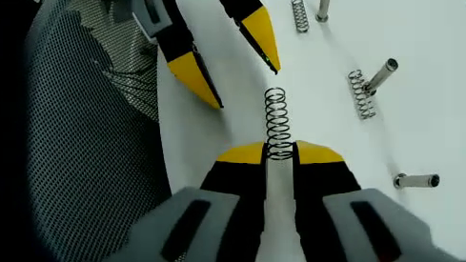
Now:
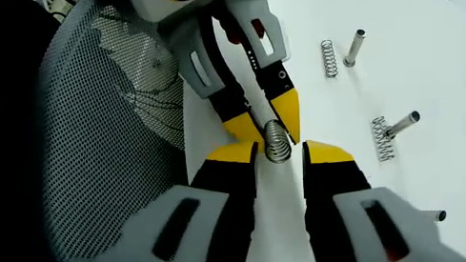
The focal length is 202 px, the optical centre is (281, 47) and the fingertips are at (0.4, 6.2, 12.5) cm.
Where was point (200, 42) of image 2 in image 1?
out of view
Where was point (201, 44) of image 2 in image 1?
out of view
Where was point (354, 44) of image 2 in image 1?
out of view
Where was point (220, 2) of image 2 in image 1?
out of view
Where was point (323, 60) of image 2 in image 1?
[293, 16]
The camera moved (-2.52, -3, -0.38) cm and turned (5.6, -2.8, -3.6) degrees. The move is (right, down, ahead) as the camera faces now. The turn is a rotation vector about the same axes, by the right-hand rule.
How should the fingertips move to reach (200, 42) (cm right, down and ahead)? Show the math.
Same point in image 1: out of view, so can't triangulate
Depth by eye ≈ 13.2 cm
Right of the camera ≈ -5.6 cm
Down from the camera ≈ -0.4 cm
From the fingertips = (right, down, depth) - fingertips = (-5.6, -0.4, 13.2) - (0.4, 6.2, 12.5) = (-6.0, -6.6, 0.7) cm
Is that point where the fingertips would close? no
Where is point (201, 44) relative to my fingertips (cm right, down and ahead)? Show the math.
Same point in image 1: out of view, so can't triangulate
Depth by eye ≈ 13.3 cm
Right of the camera ≈ -5.6 cm
Down from the camera ≈ -0.2 cm
From the fingertips = (right, down, depth) - fingertips = (-5.6, -0.2, 13.3) - (0.4, 6.2, 12.5) = (-6.0, -6.4, 0.8) cm
Is that point where the fingertips would close? no
